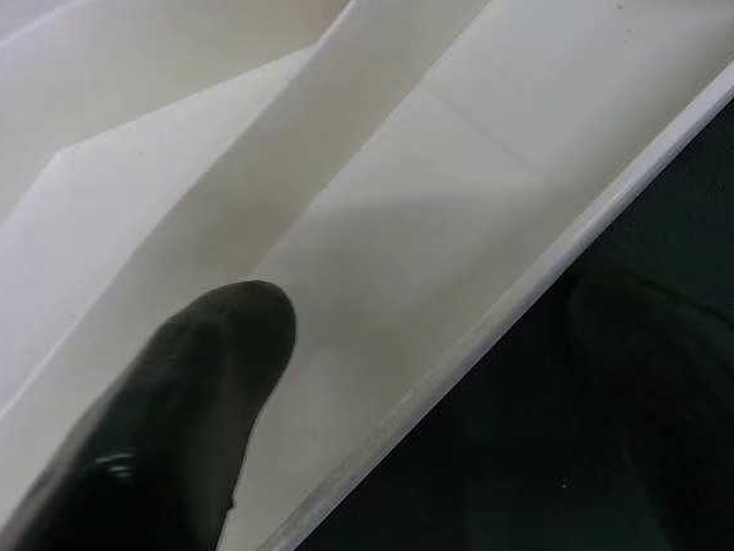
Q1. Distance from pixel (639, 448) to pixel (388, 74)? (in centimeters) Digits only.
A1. 10.2

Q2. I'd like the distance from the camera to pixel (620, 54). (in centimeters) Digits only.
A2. 11.2

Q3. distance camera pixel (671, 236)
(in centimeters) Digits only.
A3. 9.9

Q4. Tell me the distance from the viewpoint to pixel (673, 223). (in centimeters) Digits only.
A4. 10.0

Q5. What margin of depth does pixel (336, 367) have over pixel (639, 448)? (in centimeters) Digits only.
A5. 4.1

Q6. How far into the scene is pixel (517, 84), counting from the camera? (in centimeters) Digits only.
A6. 12.6

